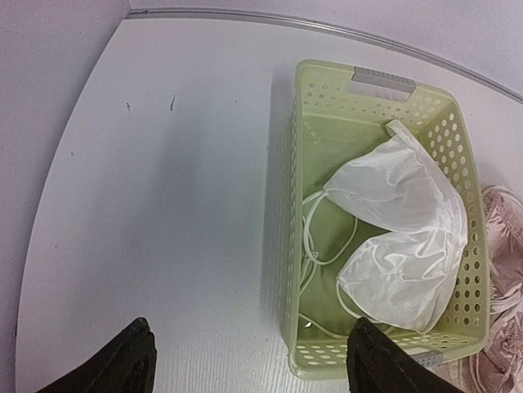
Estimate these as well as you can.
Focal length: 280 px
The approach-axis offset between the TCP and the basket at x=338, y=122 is twenty-eight centimetres.
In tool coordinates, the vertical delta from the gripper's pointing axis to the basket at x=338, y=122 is two centimetres up.
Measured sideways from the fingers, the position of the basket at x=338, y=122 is eleven centimetres right.
